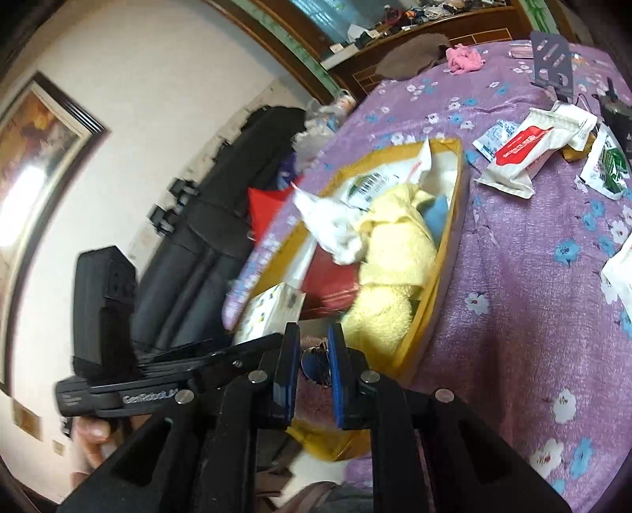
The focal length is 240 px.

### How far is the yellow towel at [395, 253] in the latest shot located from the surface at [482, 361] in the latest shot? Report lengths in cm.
9.4 centimeters.

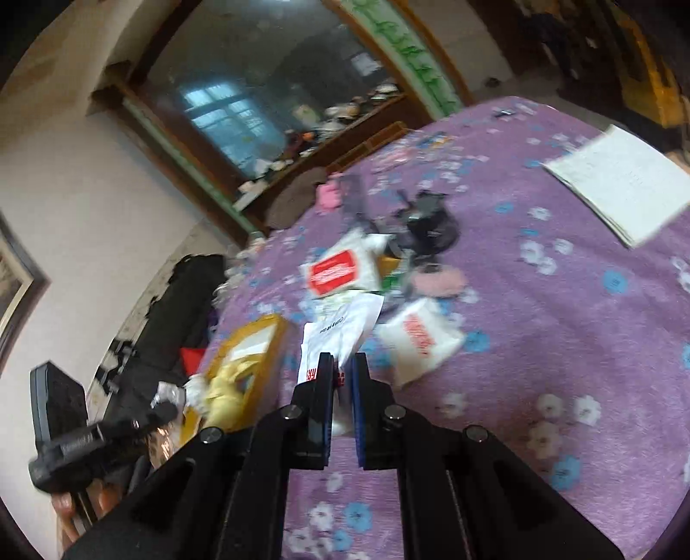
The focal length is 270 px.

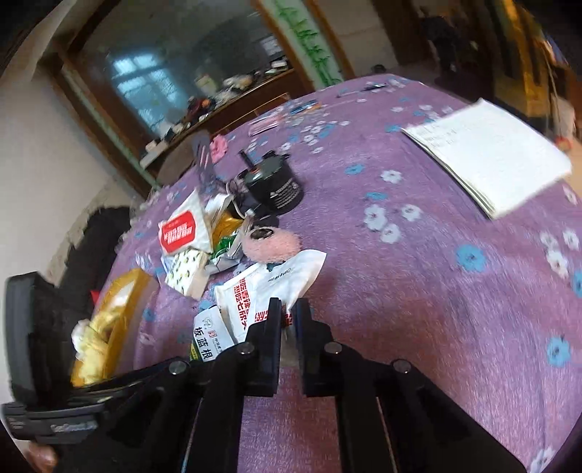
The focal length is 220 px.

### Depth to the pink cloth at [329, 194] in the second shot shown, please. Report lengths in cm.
65.5 centimeters.

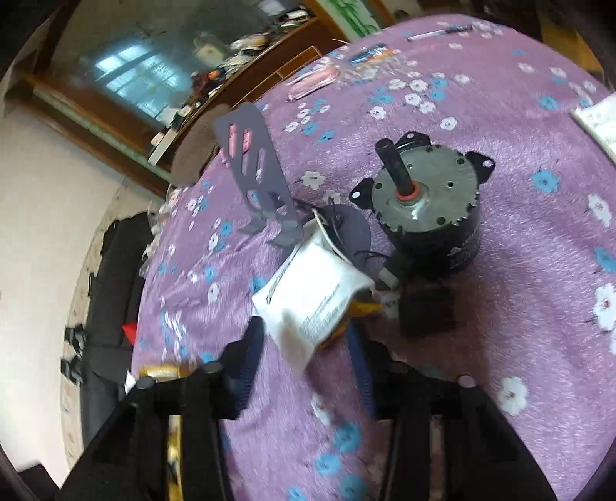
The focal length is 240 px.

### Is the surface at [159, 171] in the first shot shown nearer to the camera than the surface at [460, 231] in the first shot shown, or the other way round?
The surface at [460, 231] in the first shot shown.

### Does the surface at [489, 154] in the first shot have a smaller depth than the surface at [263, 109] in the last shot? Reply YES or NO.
YES.

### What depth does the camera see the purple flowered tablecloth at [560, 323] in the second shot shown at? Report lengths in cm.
15.3 centimeters.

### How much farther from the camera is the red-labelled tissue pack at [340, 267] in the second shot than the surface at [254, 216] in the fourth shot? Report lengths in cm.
14.6 centimeters.

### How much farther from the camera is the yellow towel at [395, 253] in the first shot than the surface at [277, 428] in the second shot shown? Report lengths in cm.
6.6 centimeters.

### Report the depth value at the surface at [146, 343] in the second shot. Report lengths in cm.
107.6 centimeters.

